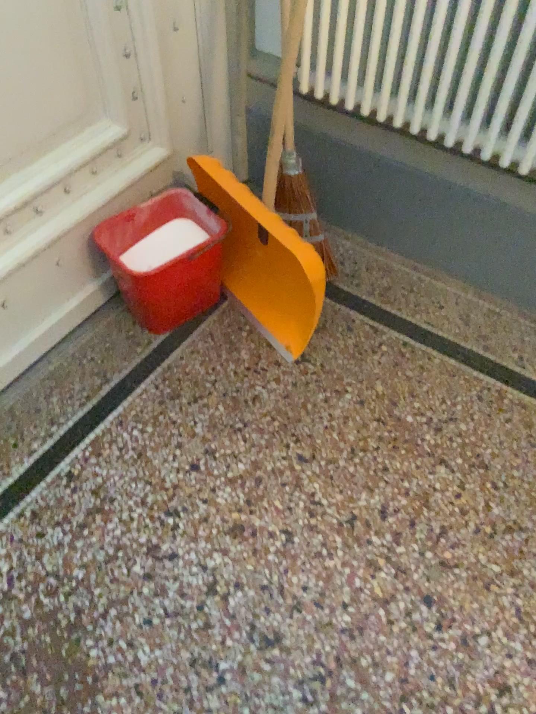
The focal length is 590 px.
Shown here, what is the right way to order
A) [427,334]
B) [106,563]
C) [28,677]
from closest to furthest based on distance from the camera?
[28,677], [106,563], [427,334]

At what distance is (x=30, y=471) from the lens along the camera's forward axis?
1382 millimetres

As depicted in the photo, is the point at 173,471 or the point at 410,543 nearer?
the point at 410,543

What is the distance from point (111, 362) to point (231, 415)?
0.37m

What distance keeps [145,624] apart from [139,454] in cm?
38

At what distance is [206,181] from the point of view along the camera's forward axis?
1.62 meters

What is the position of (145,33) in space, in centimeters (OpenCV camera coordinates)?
(-28, -73, 137)

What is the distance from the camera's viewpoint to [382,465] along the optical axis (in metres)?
1.38

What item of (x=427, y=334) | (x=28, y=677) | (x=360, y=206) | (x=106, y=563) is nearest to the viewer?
(x=28, y=677)

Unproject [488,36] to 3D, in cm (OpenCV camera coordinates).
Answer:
(46, -64, 122)

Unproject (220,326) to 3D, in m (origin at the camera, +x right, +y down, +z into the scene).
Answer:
(-0.13, -0.06, 1.65)

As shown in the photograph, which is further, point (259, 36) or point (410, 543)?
point (259, 36)

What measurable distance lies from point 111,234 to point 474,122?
2.98 ft

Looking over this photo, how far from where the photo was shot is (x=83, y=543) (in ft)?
4.19

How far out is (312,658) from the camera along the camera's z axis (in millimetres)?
1133

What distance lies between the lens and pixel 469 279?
1712 mm

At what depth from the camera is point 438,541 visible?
1268 mm

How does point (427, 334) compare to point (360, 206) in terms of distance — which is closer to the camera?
point (427, 334)

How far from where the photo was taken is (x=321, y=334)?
64.4 inches

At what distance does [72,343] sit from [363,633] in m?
1.02

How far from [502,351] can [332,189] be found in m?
0.69

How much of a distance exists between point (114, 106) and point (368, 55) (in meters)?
0.62

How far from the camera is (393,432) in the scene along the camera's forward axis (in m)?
1.43
